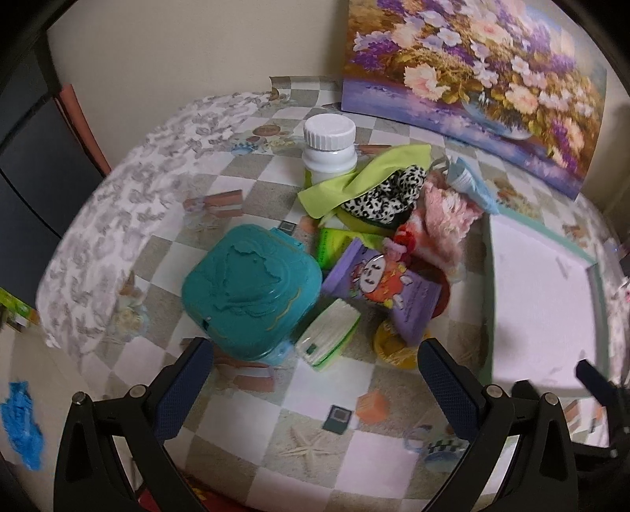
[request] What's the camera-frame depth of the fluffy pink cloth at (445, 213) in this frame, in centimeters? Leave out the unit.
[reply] 19.5
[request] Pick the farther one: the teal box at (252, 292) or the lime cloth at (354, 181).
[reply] lime cloth
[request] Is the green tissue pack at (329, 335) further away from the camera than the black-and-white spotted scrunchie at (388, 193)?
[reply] No.
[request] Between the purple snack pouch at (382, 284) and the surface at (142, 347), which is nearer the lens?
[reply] purple snack pouch at (382, 284)
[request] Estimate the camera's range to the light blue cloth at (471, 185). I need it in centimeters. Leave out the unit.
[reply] 19.0
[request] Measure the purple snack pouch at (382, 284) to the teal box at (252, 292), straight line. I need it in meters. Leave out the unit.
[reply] 0.097
